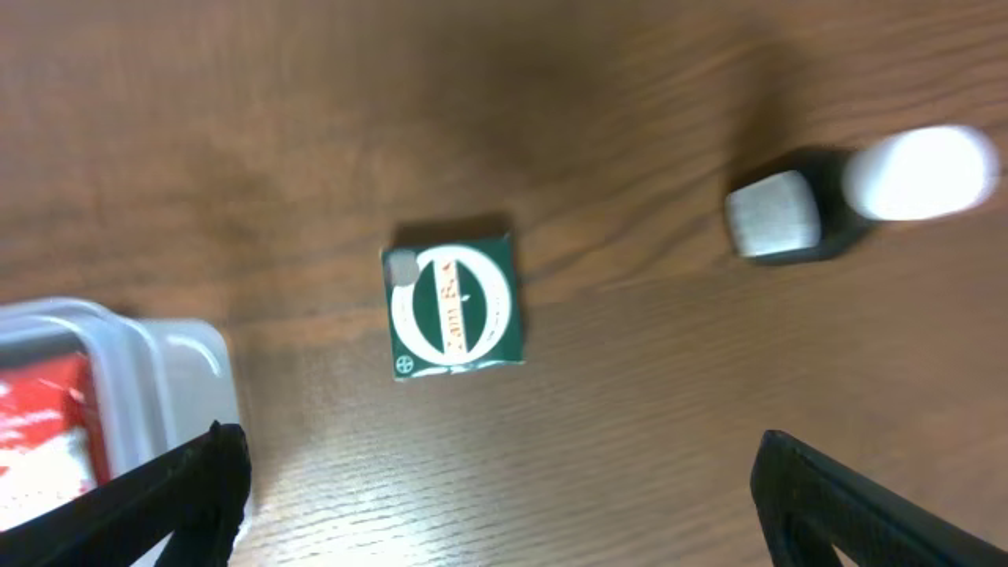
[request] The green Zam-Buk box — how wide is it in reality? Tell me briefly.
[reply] Around 0.061 meters across.
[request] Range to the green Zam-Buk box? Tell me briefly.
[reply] Its depth is about 0.241 meters.
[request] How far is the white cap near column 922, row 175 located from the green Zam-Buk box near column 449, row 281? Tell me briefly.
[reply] Around 0.183 meters, point to point.
